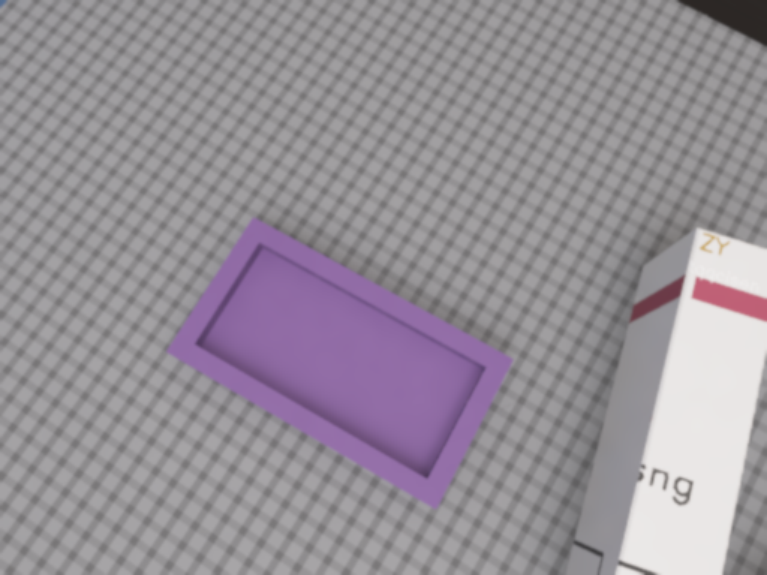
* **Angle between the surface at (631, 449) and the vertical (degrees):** 0
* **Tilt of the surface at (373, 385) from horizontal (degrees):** 0
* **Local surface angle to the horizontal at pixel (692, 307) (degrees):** 0
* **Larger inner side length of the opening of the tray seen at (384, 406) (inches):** 4
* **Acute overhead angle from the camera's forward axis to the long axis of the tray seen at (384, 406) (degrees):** 61
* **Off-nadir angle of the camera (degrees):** 14
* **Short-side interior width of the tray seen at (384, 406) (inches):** 2
